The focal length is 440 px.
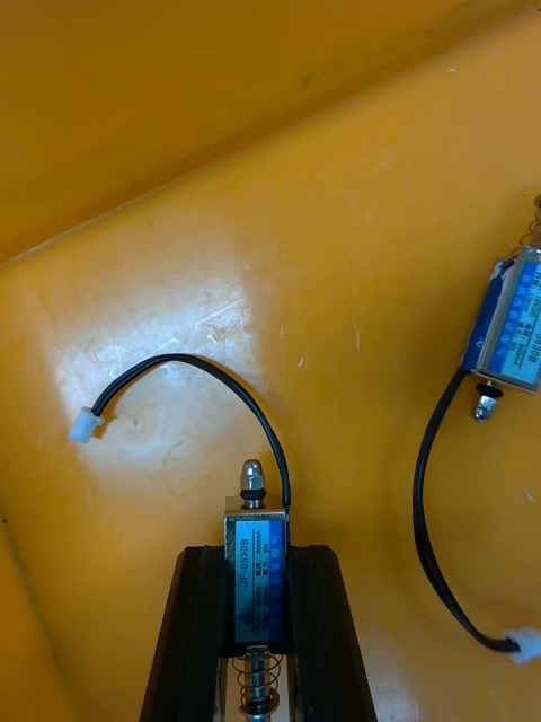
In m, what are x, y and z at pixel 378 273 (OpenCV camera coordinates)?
(0.030, -0.019, 0.112)

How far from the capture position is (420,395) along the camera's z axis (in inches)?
4.36

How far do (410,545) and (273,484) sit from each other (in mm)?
38

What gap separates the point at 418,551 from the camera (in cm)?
10.9

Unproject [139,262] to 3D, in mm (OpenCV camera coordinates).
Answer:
(-33, -24, 120)

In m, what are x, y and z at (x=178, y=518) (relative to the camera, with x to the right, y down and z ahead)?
(-0.022, 0.045, 0.117)

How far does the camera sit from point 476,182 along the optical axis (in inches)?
4.33

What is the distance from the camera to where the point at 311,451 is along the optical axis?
4.48 inches

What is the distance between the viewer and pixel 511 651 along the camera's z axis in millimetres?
107

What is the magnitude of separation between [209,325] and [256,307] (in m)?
0.01

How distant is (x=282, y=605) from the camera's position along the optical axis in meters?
0.10

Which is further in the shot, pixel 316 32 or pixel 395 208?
pixel 395 208

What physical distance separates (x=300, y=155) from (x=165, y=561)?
0.11 metres

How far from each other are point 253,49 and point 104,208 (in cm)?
5.4

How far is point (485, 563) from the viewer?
0.11m

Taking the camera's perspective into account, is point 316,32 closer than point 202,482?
Yes

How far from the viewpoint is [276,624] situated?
9.4 centimetres

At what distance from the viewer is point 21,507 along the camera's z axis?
0.12 m

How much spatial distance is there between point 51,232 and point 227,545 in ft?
0.30

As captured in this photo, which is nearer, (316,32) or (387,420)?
(316,32)
